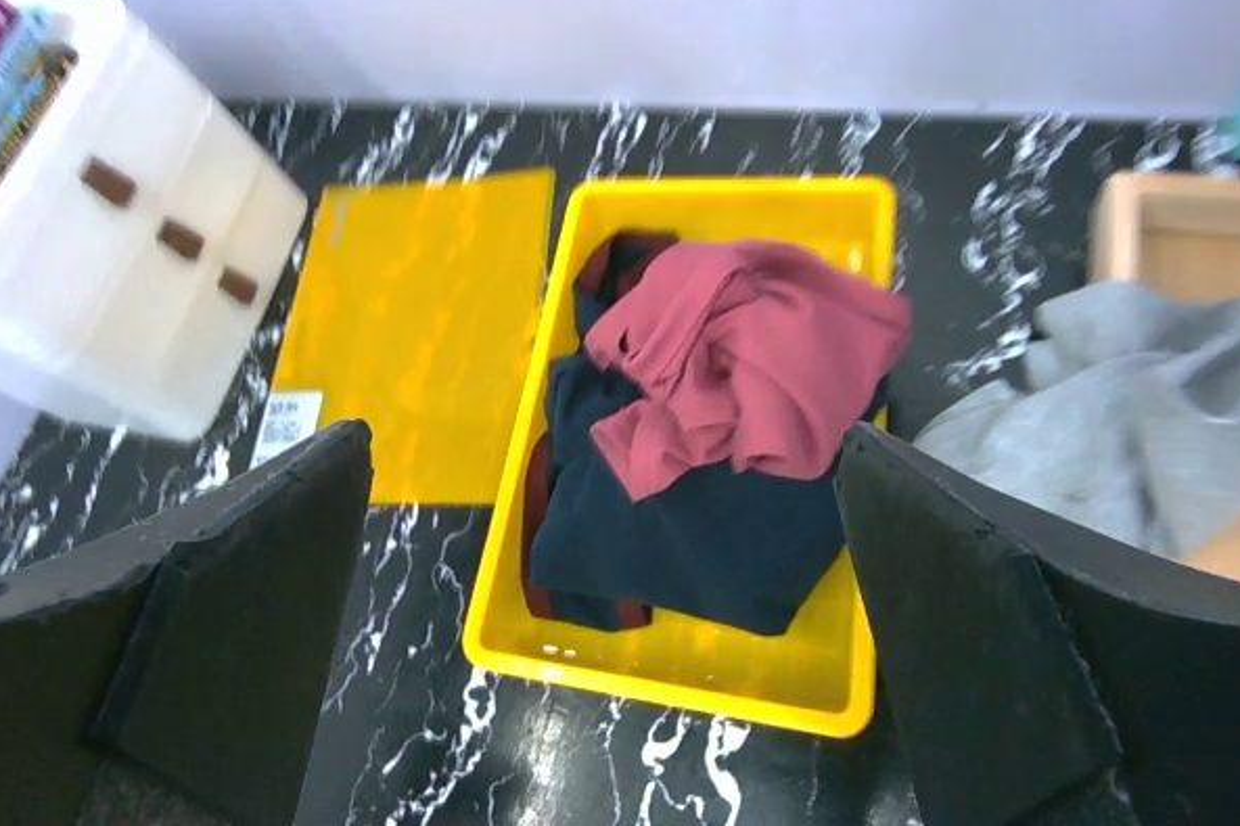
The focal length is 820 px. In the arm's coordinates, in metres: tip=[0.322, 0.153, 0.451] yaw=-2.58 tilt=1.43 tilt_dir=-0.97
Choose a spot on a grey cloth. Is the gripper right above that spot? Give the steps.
Grey cloth: pixel (1153, 381)
Going straight down, the gripper lands at: (783, 703)
Offset right in the image ≈ 0.187 m
Offset up in the image ≈ 0.106 m
Image right, in the arm's axes = (cos(yaw), sin(yaw)) = (cos(-2.58), sin(-2.58)) = (-0.846, -0.533)
Image up, in the arm's axes = (-sin(yaw), cos(yaw)) = (0.533, -0.846)
Move = offset right · image right + offset up · image up = 0.187 · (-0.846, -0.533) + 0.106 · (0.533, -0.846) = (-0.102, -0.189) m
Goal = tip + move = (0.322, 0.153) + (-0.102, -0.189) = (0.220, -0.036) m
Length of the move = √((-0.102)² + (-0.189)²) = 0.215 m
Lined up (within 0.02 m)? 0.215 ≥ 0.02, so no
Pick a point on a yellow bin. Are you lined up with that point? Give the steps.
Yellow bin: pixel (810, 680)
Going straight down, the gripper lands at: (783, 703)
Offset right in the image ≈ 0.014 m
Offset up in the image ≈ 0.018 m
Image right, in the arm's axes = (cos(yaw), sin(yaw)) = (cos(-2.58), sin(-2.58)) = (-0.846, -0.533)
Image up, in the arm's axes = (-sin(yaw), cos(yaw)) = (0.533, -0.846)
Move = offset right · image right + offset up · image up = 0.014 · (-0.846, -0.533) + 0.018 · (0.533, -0.846) = (-0.002, -0.023) m
Goal = tip + move = (0.322, 0.153) + (-0.002, -0.023) = (0.320, 0.130) m
Length of the move = √((-0.002)² + (-0.023)²) = 0.023 m
Lined up (within 0.02 m)? 0.023 ≥ 0.02, so no
